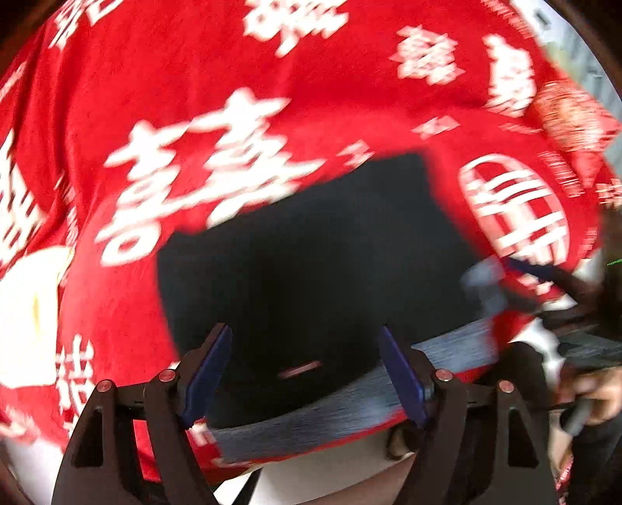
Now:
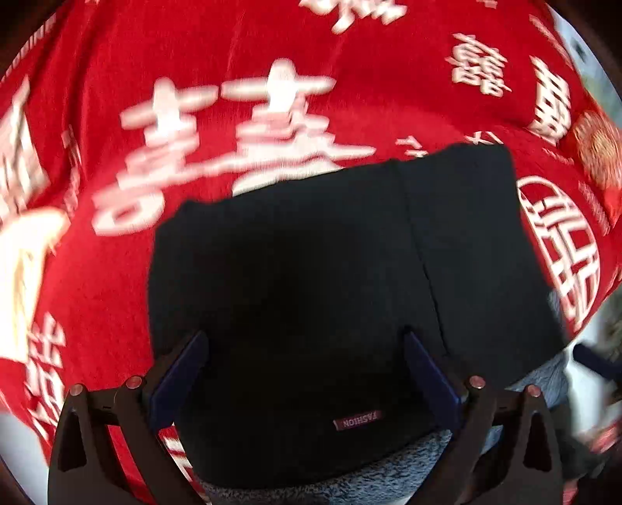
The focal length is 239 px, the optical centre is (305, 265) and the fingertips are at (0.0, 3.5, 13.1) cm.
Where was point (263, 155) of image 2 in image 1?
[230, 182]
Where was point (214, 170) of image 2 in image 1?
[192, 200]
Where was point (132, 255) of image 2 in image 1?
[140, 277]
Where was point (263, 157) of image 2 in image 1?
[230, 184]
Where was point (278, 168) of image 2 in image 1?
[243, 192]
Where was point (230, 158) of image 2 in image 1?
[203, 188]
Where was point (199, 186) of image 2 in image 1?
[182, 215]
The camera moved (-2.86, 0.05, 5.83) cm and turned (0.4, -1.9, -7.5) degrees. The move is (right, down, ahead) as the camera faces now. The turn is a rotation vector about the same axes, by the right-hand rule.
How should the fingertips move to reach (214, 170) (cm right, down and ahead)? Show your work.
Match in image 1: (192, 200)
Lens distortion: large, but it mostly cancels out here
Without the rotation = (192, 200) rotated by (-0.4, 1.9, 7.5) degrees = (211, 189)
Parallax in y = 189 - 170 = 19 px
Pixels from centre = 189 - 265 = -76 px
Depth = (focal length * move down - pixels from centre * move ahead) / parallax = (239 * 0.05 - (-76) * 5.83) / 19 = (11.95 - (-443.08)) / 19 = 455.03 / 19 = 23.9 cm
Right of the camera ≈ -10.2 cm
Down from the camera ≈ -10.6 cm
Offset = (right, down, depth) - fingertips = (-10.2, -10.6, 23.9) - (0.0, 3.5, 13.1) = (-10.2, -14.1, 10.8) cm
Would the fingertips close on that exact spot? no
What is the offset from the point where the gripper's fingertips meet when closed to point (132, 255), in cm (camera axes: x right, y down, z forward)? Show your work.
Match in image 1: (140, 277)
Lens distortion: too large to triangulate
Depth by eye ≈ 18.2 cm
Right of the camera ≈ -16.2 cm
Down from the camera ≈ -0.9 cm
Offset = (right, down, depth) - fingertips = (-16.2, -0.9, 18.2) - (0.0, 3.5, 13.1) = (-16.2, -4.4, 5.1) cm
Would the fingertips close on that exact spot? no
